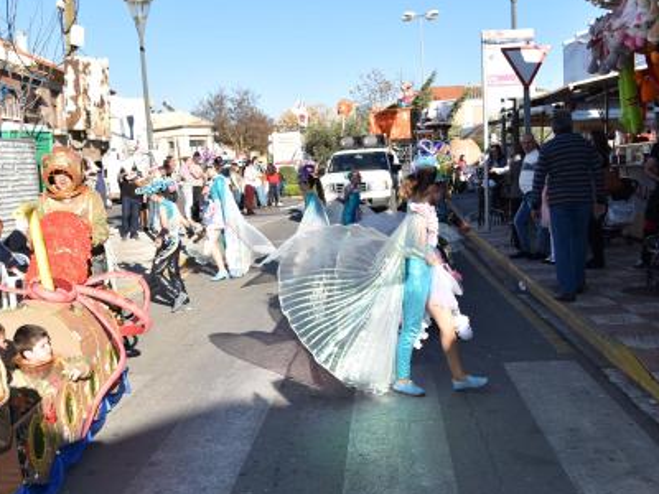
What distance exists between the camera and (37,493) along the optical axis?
4.22 m

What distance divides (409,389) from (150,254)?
1157 cm

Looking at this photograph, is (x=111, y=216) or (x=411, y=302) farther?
(x=111, y=216)

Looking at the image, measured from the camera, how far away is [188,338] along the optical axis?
28.0 ft

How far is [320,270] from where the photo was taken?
5.96 meters

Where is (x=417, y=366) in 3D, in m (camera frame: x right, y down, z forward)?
(0.71, 0.96, 6.85)

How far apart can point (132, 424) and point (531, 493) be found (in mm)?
2699

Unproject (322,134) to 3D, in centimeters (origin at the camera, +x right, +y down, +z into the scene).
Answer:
(-56, -814, 6184)

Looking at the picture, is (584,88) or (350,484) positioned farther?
(584,88)

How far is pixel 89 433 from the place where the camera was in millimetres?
5127

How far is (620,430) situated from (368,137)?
2701 centimetres

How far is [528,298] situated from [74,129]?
9.34m

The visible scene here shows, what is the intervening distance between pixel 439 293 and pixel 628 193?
8.56 metres

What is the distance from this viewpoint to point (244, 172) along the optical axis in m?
29.9

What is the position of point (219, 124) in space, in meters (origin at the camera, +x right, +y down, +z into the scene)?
(-8.26, -9.23, 64.06)

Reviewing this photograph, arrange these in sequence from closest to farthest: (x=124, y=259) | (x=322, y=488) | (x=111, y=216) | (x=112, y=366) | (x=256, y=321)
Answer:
1. (x=322, y=488)
2. (x=112, y=366)
3. (x=256, y=321)
4. (x=124, y=259)
5. (x=111, y=216)

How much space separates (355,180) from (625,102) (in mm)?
4199

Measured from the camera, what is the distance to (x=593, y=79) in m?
15.5

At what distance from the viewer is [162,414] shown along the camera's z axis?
5823mm

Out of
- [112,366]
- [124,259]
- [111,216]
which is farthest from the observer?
[111,216]

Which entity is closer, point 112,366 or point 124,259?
point 112,366

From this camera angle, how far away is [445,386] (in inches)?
246

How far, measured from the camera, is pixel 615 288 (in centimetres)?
989
